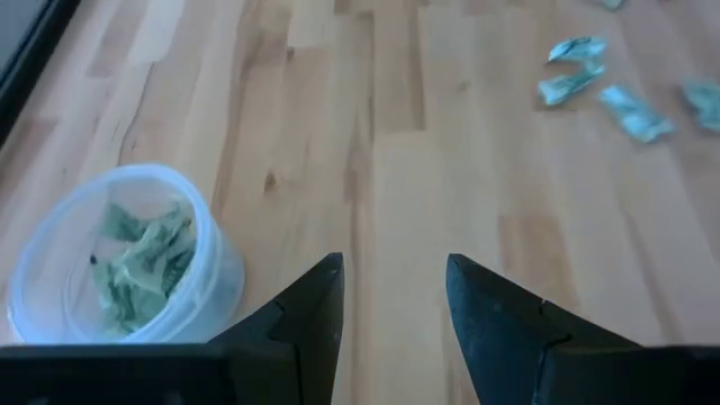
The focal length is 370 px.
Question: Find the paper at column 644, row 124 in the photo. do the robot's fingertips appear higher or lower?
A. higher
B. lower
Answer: B.

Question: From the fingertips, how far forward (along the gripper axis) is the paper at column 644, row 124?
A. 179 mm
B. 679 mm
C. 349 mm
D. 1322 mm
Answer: A.

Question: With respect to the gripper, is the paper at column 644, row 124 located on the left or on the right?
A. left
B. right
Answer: B.

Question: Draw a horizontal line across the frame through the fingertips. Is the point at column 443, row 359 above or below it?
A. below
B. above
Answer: A.

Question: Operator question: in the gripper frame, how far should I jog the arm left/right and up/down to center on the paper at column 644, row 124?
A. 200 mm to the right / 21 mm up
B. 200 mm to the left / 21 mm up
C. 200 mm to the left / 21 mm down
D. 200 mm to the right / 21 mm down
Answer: A.

